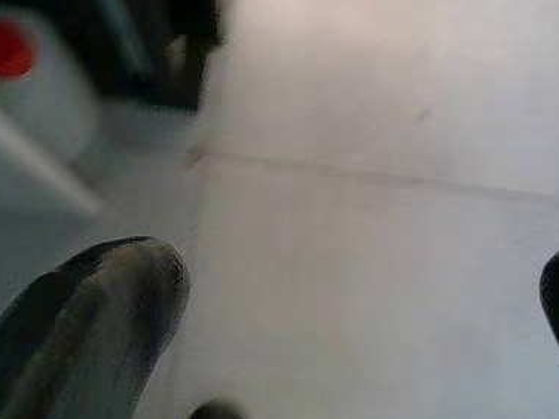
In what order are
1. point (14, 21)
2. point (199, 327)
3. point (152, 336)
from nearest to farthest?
1. point (152, 336)
2. point (14, 21)
3. point (199, 327)

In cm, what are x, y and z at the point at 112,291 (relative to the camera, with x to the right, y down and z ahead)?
(-2.1, 1.1, 7.9)

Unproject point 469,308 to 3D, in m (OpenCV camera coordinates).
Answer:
(0.211, 0.110, 0.654)

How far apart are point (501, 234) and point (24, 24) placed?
52.2 cm

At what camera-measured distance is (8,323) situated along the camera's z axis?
0.07 m

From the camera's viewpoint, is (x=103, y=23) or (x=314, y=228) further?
(x=314, y=228)

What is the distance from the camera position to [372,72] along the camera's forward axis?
703 mm

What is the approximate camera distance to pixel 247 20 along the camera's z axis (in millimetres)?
710

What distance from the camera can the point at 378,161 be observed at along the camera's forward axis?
2.239 ft

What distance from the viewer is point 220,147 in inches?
26.76

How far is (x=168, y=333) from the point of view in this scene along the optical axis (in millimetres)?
107

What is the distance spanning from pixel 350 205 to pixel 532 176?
222 millimetres

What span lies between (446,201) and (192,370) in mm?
335

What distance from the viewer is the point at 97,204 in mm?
651

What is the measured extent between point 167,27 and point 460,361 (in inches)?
17.86

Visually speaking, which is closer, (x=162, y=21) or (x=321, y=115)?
(x=162, y=21)

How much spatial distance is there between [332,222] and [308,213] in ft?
0.09

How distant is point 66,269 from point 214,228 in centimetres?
58.2

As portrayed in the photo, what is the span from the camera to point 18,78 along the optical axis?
0.45m

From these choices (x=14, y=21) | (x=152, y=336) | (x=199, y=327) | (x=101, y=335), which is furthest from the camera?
(x=199, y=327)

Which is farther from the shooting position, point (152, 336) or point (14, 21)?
point (14, 21)

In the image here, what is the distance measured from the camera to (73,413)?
6.7cm

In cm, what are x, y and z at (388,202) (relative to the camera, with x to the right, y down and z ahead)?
(12.5, -0.8, 67.4)
